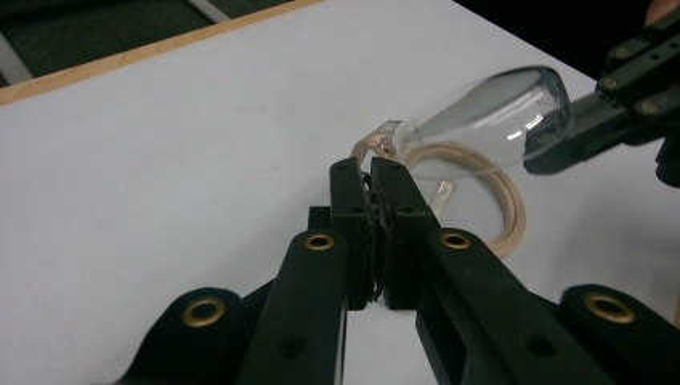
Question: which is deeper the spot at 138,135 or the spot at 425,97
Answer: The spot at 425,97.

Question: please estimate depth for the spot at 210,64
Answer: 35.7 centimetres.

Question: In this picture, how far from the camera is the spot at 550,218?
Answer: 32.9 centimetres.

